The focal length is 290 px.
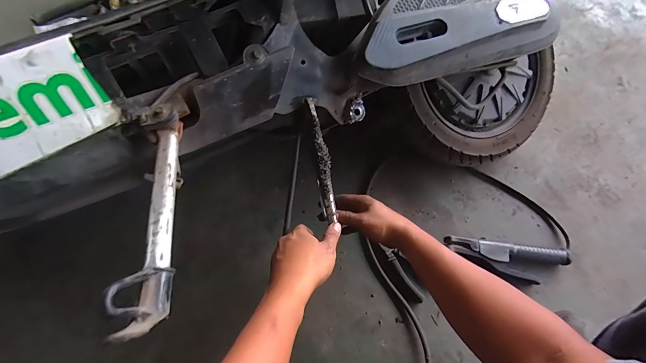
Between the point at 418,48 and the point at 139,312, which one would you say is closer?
the point at 139,312

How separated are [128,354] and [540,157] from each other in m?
1.050

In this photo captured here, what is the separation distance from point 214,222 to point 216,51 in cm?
39.3

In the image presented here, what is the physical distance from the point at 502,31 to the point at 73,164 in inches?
26.32

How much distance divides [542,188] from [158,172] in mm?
820

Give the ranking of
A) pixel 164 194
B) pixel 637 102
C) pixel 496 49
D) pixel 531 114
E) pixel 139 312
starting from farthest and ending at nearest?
pixel 637 102, pixel 531 114, pixel 496 49, pixel 164 194, pixel 139 312

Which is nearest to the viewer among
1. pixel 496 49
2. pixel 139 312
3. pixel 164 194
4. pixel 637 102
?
pixel 139 312

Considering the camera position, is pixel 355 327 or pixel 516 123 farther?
pixel 516 123

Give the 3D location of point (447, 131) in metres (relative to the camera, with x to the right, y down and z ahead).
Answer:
(0.277, -0.112, 0.646)

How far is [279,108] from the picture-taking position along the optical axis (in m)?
0.449

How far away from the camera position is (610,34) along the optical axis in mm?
981

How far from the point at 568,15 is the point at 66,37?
142.2 centimetres

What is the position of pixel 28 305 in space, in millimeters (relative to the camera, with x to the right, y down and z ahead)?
(-617, 261, 611)

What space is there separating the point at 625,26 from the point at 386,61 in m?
1.146

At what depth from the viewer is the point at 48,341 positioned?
61.3 centimetres

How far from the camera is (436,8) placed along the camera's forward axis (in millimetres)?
480

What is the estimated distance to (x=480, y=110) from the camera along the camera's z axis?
2.169 feet

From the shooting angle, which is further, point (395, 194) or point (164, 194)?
point (395, 194)

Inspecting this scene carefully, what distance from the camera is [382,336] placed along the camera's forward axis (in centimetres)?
59.0

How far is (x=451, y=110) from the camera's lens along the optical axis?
655 millimetres

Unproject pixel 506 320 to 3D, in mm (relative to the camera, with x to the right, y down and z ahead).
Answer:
(207, 156, 328)

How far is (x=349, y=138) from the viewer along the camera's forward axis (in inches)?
29.01

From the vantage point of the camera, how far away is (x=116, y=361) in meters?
0.562
